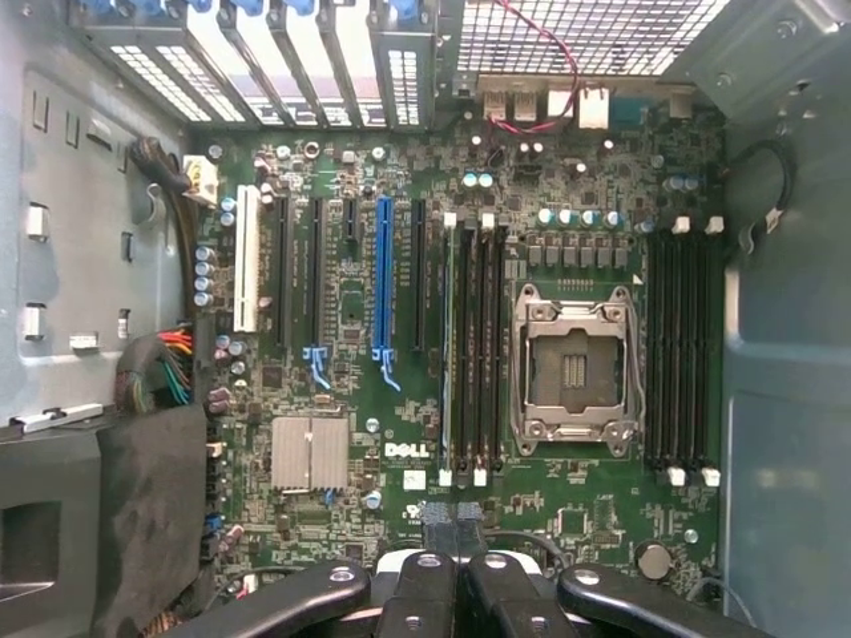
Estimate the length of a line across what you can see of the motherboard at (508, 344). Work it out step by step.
Actual size ≈ 30.4 cm
Edges: (218, 340), (719, 347)
Size in the image = √((719 - 218)² + (347 - 340)²) = 501 px
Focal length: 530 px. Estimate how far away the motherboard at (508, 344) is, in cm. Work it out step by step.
Distance from the camera = focal length · actual size / size in the image = 530 · 30.4 / 501 = 32.2 cm
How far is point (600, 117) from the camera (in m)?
0.29
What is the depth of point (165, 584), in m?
0.25
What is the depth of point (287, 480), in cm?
31.0
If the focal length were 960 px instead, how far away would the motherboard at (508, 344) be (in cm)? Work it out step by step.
Distance from the camera = focal length · actual size / size in the image = 960 · 30.4 / 501 = 58.3 cm
